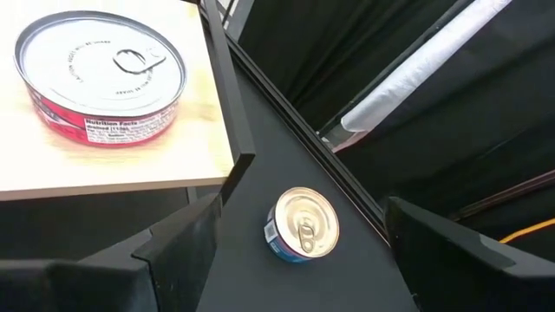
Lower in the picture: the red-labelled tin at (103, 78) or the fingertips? The fingertips
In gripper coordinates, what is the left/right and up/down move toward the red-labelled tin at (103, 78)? Left: 11.1 cm / up: 4.2 cm
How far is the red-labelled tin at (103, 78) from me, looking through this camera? About 15.9 cm
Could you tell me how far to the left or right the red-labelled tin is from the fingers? Left: 11.1 cm
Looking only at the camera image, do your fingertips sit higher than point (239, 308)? Yes
